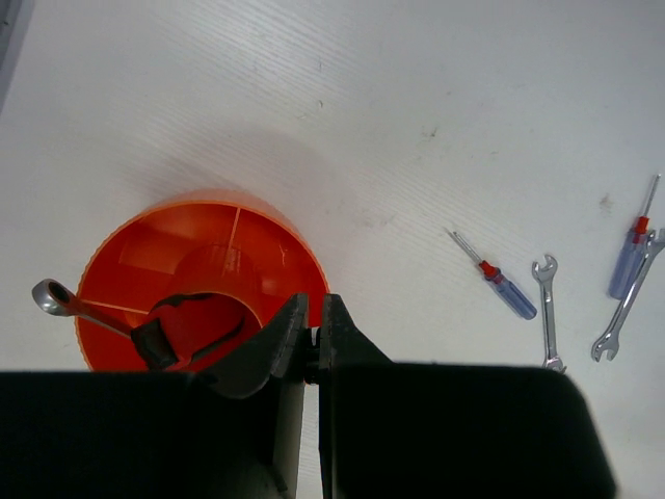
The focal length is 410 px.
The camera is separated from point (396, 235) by 14 inches.
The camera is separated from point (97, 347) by 9 inches.
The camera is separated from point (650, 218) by 16 inches.
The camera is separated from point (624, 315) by 17 inches.
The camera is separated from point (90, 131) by 11 inches.
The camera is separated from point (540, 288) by 15 inches.
